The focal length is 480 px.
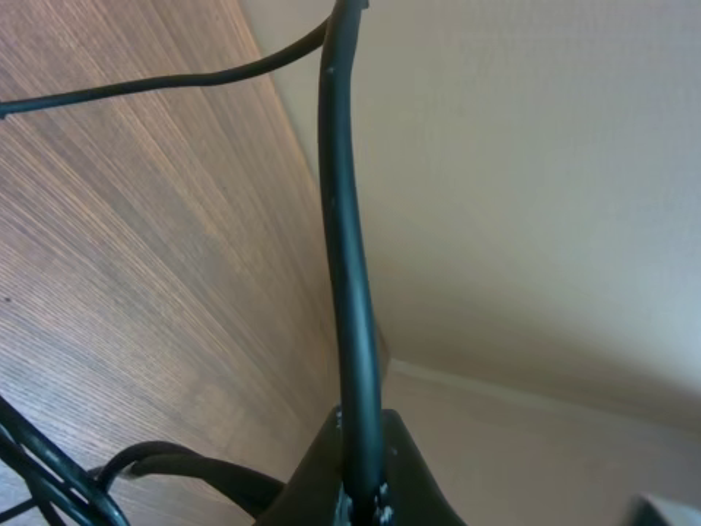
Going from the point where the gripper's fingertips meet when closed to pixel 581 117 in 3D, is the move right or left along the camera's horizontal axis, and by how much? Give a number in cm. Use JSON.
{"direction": "right", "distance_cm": 20.6}

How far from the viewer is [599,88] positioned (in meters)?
0.390

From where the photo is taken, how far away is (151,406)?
0.423m

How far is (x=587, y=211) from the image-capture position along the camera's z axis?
506mm

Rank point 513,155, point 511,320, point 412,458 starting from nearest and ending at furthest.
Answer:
1. point 412,458
2. point 513,155
3. point 511,320

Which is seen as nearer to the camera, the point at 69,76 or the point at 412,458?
the point at 412,458

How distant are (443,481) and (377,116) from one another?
0.713 metres

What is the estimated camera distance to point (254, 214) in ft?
1.696

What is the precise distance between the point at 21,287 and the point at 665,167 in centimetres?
52.8

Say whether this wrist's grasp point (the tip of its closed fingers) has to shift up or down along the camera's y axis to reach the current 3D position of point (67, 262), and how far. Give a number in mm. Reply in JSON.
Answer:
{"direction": "up", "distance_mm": 34}

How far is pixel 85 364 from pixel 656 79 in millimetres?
494

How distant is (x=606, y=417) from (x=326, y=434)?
98.9 cm

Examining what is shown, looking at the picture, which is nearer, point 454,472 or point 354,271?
point 354,271

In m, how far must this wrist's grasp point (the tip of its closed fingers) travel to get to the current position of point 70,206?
0.309

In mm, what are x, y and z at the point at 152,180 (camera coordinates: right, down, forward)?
(-158, -66, 386)

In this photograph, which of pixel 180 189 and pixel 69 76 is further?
pixel 180 189

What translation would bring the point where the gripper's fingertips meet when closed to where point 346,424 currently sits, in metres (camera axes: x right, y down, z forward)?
(-0.003, -0.009, -0.023)

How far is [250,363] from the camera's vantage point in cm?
55.3

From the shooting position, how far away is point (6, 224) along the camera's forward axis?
0.957ft

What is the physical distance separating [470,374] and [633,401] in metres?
0.302

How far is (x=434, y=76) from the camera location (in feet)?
1.439

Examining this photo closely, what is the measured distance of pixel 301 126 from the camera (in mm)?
559

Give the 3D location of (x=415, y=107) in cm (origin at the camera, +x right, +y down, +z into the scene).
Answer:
(6.6, -15.7, 47.7)

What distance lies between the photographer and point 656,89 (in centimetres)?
37.3

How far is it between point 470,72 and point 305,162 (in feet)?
0.797

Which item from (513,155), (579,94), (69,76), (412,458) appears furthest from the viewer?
(513,155)

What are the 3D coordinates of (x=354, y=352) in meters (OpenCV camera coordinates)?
(0.001, 0.014, 0.072)
